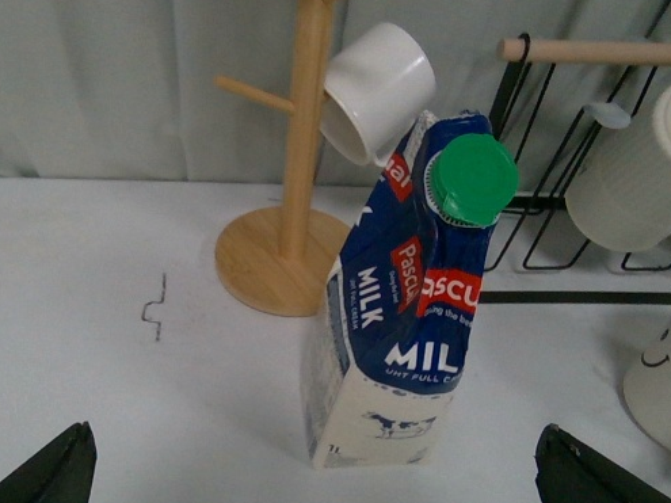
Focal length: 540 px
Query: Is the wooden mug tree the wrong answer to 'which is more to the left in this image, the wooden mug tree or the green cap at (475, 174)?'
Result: no
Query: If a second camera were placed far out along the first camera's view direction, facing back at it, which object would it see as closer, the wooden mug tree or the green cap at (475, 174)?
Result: the wooden mug tree
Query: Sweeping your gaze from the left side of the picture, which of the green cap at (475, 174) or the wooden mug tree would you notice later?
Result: the green cap
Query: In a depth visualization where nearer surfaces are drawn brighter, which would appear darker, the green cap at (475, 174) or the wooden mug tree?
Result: the wooden mug tree
